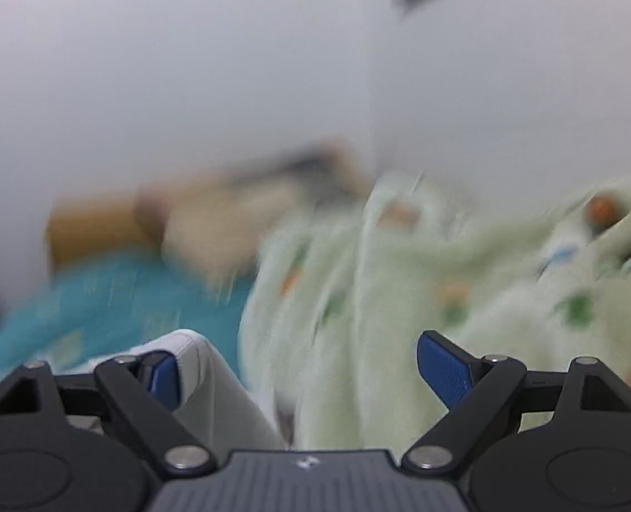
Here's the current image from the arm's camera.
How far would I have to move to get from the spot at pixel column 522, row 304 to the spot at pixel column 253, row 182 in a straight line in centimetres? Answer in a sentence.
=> As the crow flies, the spot at pixel column 522, row 304 to the spot at pixel column 253, row 182 is 93.6 cm.
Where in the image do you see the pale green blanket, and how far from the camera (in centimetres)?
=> column 415, row 295, 38.3 cm
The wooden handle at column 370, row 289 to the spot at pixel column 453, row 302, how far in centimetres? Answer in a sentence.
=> I can't spot any wooden handle.
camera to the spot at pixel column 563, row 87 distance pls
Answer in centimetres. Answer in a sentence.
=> The camera is separated from the spot at pixel column 563, row 87 by 60.2 cm.
